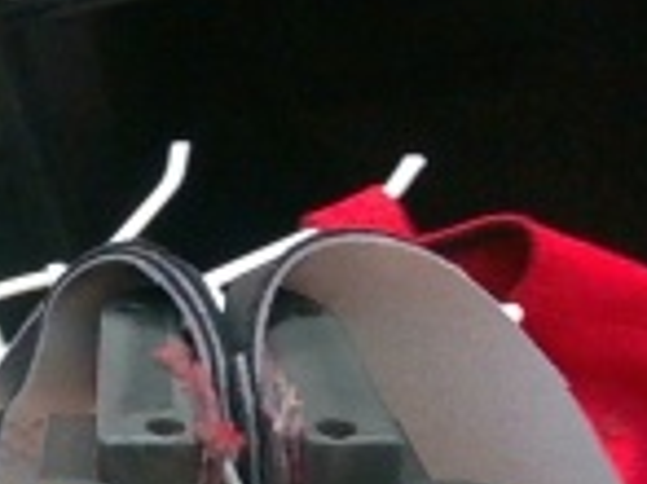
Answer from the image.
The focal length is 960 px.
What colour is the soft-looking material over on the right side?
Bright red
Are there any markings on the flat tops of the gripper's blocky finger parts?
Yes, each blocky part has a dark round hole in it.
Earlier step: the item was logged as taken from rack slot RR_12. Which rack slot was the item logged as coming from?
It was logged as coming from rack slot RR_12.
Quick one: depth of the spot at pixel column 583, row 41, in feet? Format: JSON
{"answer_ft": 4.4}
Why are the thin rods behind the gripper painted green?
They're white, not green.
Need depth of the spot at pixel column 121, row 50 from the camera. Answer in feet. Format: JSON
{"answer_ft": 5.4}
